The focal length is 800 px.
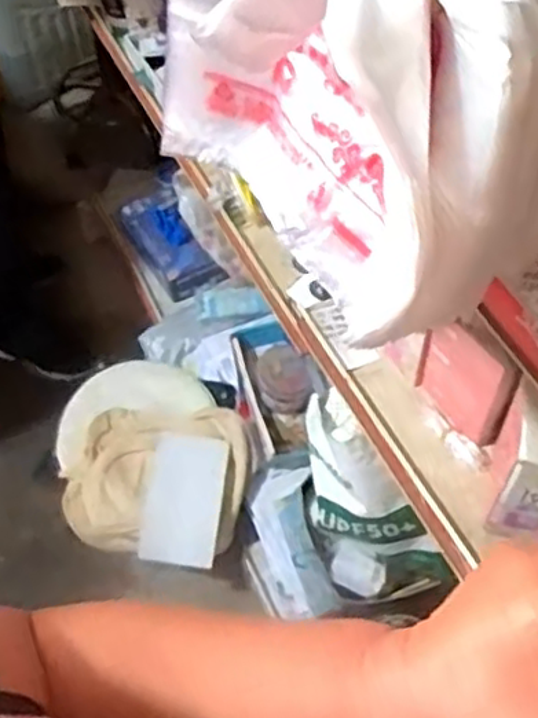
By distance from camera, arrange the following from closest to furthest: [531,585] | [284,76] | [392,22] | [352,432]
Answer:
[531,585] → [392,22] → [284,76] → [352,432]

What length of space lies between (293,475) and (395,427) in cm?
52.4

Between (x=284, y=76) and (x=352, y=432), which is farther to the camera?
(x=352, y=432)

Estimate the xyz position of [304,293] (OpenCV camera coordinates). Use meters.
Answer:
(0.046, -0.082, 0.980)

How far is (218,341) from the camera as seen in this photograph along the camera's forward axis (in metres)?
1.498

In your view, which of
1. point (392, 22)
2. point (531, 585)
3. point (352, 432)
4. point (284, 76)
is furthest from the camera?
point (352, 432)

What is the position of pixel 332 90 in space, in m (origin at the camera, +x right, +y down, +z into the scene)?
(0.034, -0.140, 0.408)

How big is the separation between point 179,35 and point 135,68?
82.4cm

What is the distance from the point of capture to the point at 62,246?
1924 mm

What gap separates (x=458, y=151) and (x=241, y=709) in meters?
0.241

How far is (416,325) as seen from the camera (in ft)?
1.302

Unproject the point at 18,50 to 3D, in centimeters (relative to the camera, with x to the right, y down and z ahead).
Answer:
(-63.5, -79.4, 205.9)

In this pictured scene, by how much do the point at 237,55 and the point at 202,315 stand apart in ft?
3.793

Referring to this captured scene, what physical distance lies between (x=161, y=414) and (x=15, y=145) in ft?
3.720

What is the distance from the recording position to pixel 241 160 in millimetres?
497

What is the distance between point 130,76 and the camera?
49.20 inches

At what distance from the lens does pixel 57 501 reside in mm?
1292

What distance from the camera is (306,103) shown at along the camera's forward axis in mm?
423

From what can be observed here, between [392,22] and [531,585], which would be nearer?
[531,585]

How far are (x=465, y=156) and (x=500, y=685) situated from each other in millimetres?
207

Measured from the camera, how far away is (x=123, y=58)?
1281 mm

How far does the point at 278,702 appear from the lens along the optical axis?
11.81 inches
